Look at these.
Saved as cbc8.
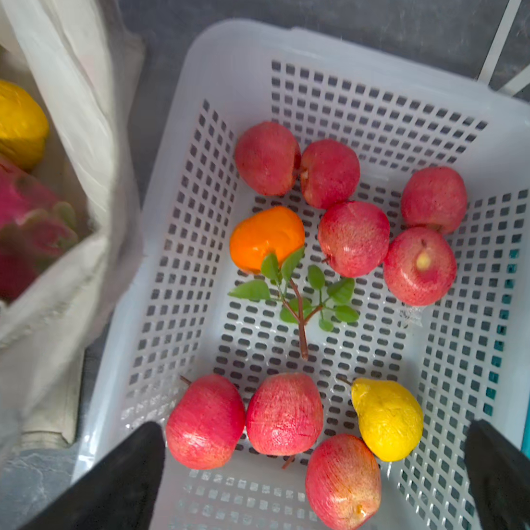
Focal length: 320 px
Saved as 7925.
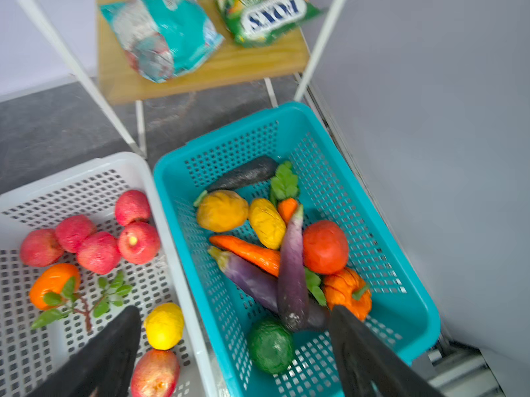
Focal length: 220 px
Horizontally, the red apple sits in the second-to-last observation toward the right.
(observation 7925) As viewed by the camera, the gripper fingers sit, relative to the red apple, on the right.
